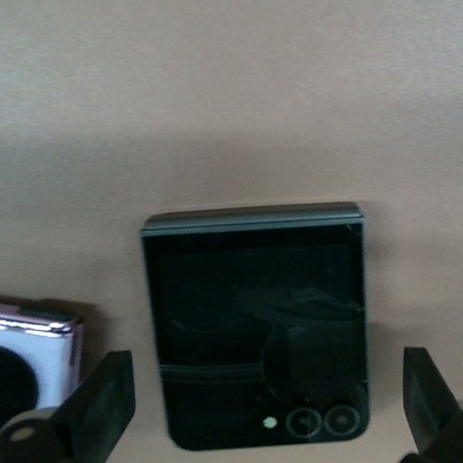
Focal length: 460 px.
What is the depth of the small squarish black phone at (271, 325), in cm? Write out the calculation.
Real size ≈ 6.9 cm
Opposite edges: (155, 333), (365, 320)
Size in the image = sqrt((365 - 155)^2 + (333 - 320)^2) = 210 px
Depth = focal length * real size / size in the image = 460 * 6.9 / 210 = 15.1 cm
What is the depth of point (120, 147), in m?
0.15
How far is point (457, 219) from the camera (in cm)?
15.8
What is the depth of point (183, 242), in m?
0.14
